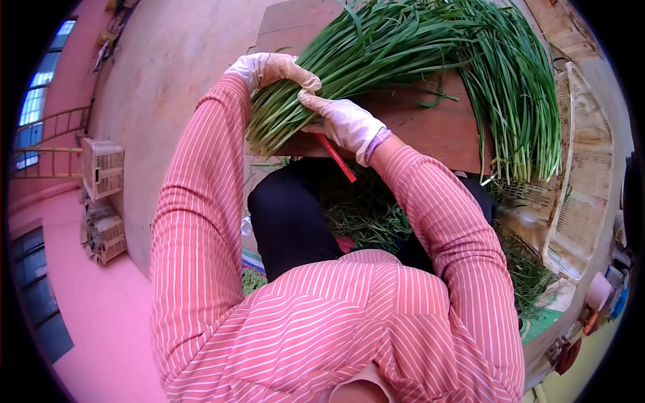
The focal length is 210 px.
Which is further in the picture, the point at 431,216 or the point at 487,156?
the point at 487,156

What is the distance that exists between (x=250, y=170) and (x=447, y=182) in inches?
30.05

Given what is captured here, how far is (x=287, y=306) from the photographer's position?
18.2 cm

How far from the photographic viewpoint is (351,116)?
0.256 m

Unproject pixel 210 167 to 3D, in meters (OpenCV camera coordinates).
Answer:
(-0.138, -0.044, 0.217)

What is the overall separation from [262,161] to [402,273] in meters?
0.725

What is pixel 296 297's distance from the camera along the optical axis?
19.1cm

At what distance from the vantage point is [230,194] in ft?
0.794

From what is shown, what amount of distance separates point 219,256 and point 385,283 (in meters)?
0.185

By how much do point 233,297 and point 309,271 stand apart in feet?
0.309

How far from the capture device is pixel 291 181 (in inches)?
13.07

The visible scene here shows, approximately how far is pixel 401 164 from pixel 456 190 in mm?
78

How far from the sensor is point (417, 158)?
0.236 metres

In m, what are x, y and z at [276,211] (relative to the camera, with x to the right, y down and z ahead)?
(-0.079, 0.012, 0.328)

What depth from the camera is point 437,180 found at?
0.224 m

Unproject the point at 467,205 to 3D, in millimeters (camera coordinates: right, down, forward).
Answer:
(172, 1, 205)

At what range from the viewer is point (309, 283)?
0.697ft

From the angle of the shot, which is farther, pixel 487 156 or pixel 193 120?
pixel 487 156

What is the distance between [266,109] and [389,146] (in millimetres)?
203

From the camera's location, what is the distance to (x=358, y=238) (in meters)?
0.660
